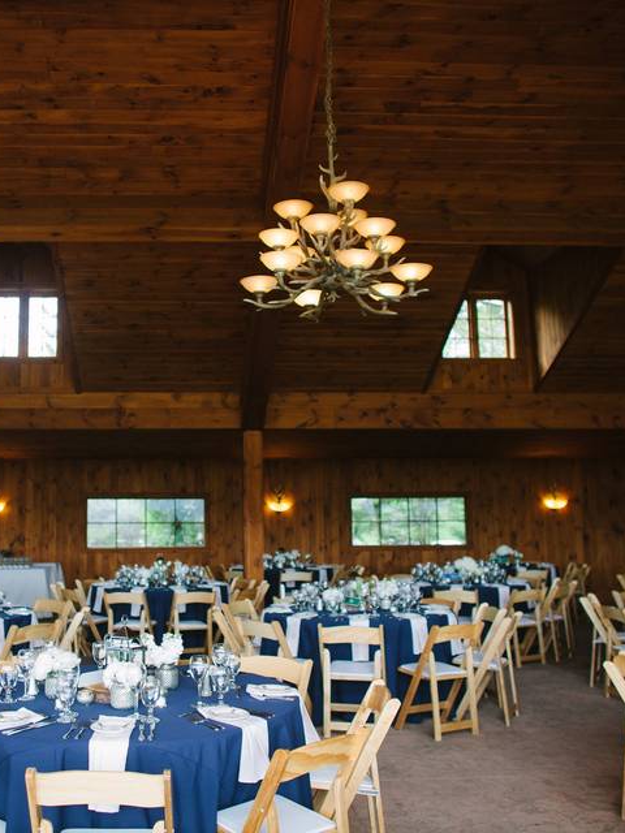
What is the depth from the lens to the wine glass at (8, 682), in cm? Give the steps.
Edge pixels: (9, 661), (6, 703)
Actual span parallel to the image plane ≈ 19.0 cm
Apparent span = √((9 − 6)² + (703 − 661)²) = 42 px
Focal length ≈ 880 px
Distance from the camera = focal length × actual span ÷ apparent span = 880 × 19.0 ÷ 42 = 398.1 cm
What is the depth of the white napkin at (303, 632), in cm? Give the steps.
Edge pixels: (300, 612), (300, 657)
Actual span parallel to the image plane ≈ 35.6 cm
Apparent span = 657 − 612 = 45 px
Distance from the camera = focal length × actual span ÷ apparent span = 880 × 35.6 ÷ 45 = 696.2 cm
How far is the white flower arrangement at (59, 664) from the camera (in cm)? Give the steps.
Edge pixels: (33, 674), (79, 658)
Actual span parallel to the image plane ≈ 22.0 cm
Apparent span = √((79 − 33)² + (674 − 658)²) = 49 px
Distance from the camera = focal length × actual span ÷ apparent span = 880 × 22.0 ÷ 49 = 395.1 cm
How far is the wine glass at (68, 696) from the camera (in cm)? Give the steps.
Edge pixels: (67, 670), (66, 723)
Actual span parallel to the image plane ≈ 22.6 cm
Apparent span = √((67 − 66)² + (723 − 670)²) = 53 px
Distance from the camera = focal length × actual span ÷ apparent span = 880 × 22.6 ÷ 53 = 375.2 cm
